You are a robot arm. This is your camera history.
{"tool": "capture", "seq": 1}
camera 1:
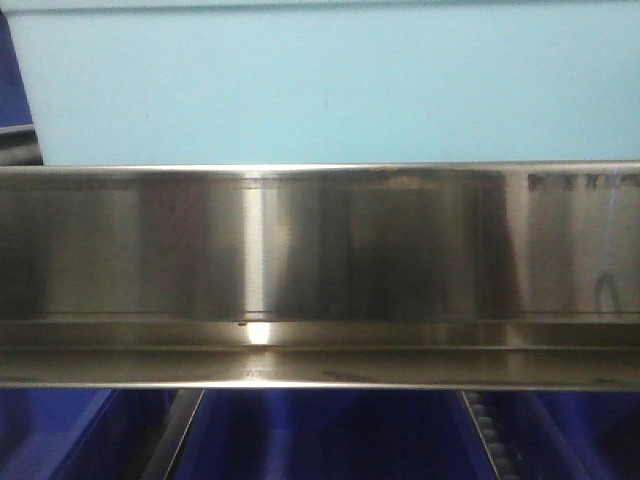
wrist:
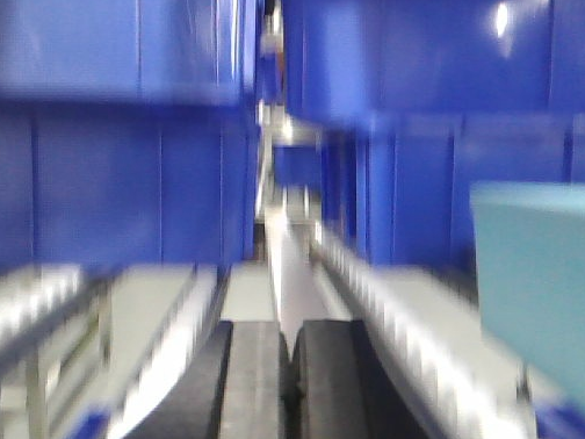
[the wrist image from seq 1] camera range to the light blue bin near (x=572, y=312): 29.6 cm
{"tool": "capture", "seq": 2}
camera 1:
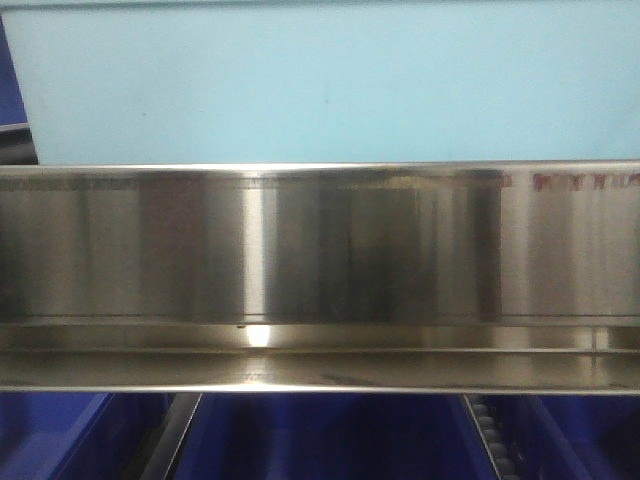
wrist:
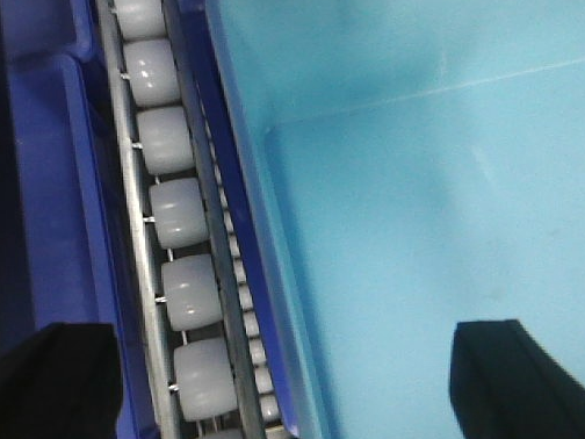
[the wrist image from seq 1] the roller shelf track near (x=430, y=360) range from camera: 41.4 cm
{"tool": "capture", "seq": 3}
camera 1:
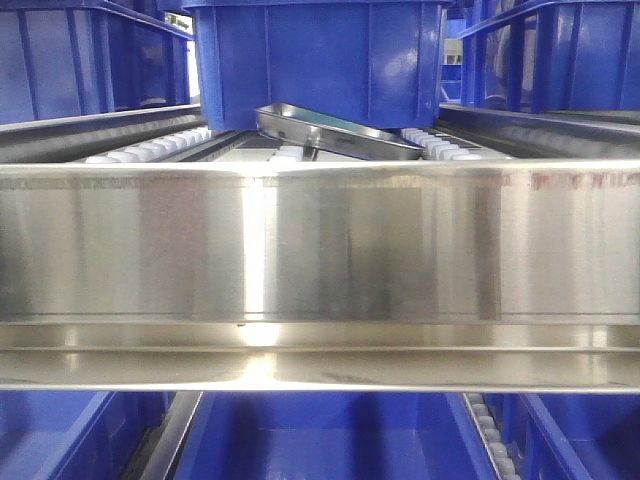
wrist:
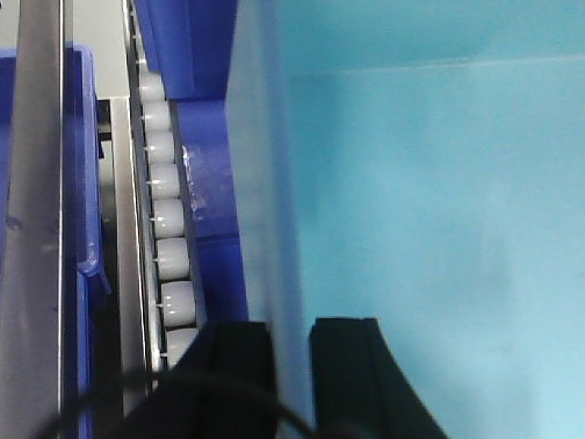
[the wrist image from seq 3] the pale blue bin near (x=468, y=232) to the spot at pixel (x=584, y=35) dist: 9.5 cm
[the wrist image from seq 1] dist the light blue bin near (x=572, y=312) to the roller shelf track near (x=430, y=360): 13.6 cm
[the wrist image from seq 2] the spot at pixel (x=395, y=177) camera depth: 26.6 cm
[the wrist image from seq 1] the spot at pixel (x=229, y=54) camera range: 51.3 cm
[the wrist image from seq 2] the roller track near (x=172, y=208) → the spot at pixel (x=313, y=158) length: 7.1 cm
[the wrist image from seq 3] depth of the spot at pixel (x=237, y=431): 8.5 cm
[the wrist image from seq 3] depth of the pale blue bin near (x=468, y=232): 21.7 cm
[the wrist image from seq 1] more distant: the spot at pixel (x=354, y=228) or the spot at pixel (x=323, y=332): the spot at pixel (x=354, y=228)
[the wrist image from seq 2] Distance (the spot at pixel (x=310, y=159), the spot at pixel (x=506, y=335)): 18.1 cm
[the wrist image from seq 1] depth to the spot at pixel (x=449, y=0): 66.1 cm
